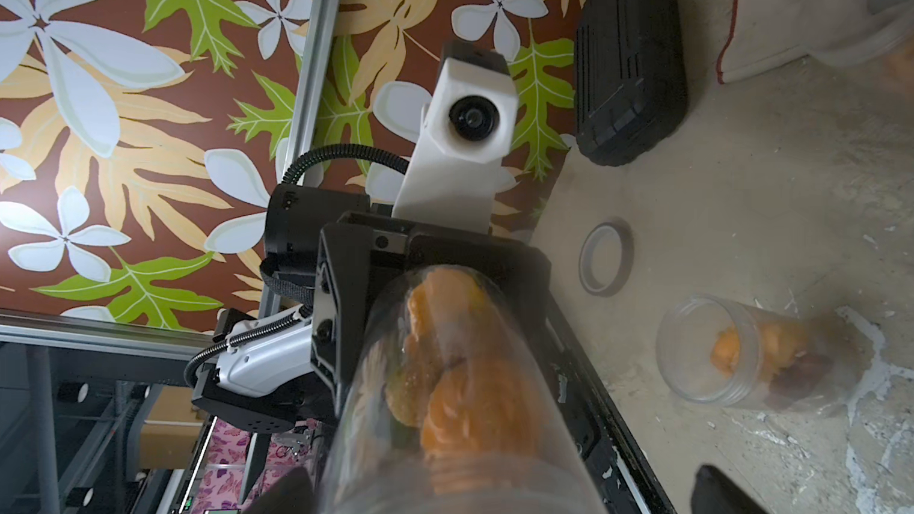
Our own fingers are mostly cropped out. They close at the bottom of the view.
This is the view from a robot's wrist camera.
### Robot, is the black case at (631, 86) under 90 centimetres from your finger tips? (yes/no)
yes

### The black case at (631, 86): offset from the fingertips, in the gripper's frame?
14.4 centimetres right, 4.7 centimetres up, 42.4 centimetres forward

